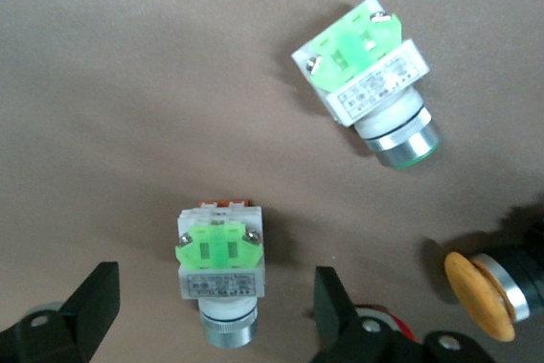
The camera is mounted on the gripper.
Input: At which pixel can you see a green button, and how far away, in centimetres? Not visible? Then just say "null".
Output: <218, 273>, 15.3 centimetres
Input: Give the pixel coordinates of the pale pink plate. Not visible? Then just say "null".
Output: null
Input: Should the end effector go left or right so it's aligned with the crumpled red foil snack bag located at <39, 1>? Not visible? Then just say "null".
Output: null
Input: At which pixel can you see a yellow button, and how far away, in centimetres? Not visible? Then just say "null".
Output: <482, 295>, 15.3 centimetres
